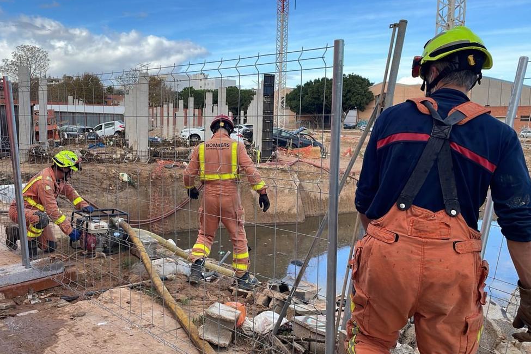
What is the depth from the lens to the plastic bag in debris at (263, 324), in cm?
351.8
